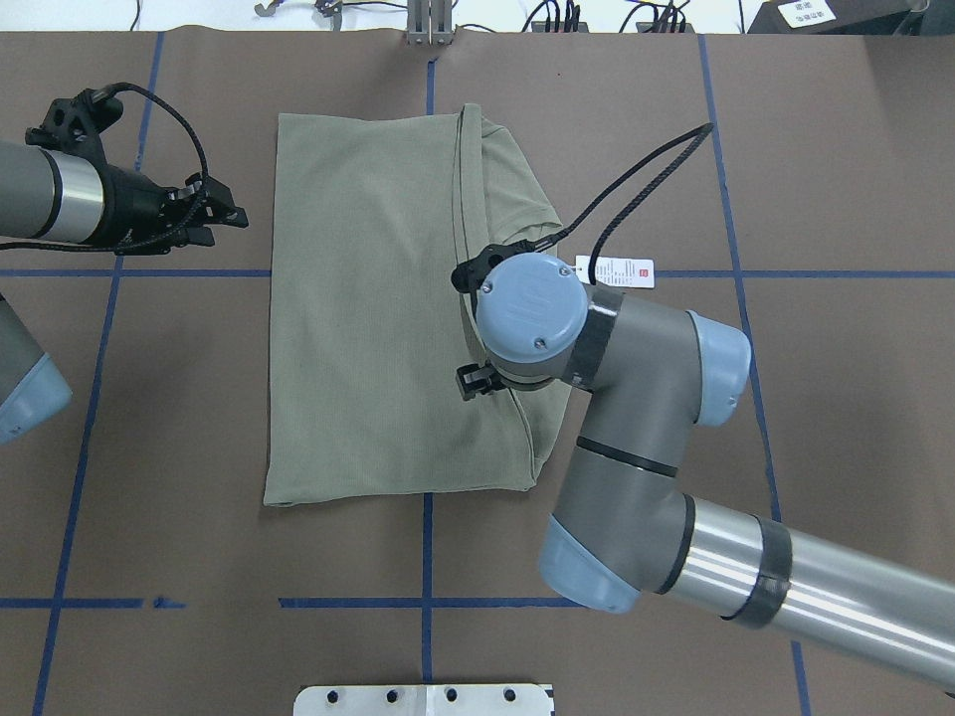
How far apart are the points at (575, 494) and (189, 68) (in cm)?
85.9
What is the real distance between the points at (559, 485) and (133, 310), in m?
0.568
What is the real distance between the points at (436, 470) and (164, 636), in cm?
33.8
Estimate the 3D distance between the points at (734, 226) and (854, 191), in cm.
17.7
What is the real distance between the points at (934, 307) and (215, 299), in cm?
91.7
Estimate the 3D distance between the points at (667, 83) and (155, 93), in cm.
74.6
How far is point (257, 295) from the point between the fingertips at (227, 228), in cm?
12.8
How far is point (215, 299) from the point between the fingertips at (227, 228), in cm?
14.0
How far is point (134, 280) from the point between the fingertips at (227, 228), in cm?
19.8
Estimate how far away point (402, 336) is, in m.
0.856
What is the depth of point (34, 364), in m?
0.586
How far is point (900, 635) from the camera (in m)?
0.461
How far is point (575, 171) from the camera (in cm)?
94.7
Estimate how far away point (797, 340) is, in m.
0.866
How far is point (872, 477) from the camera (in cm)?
81.4
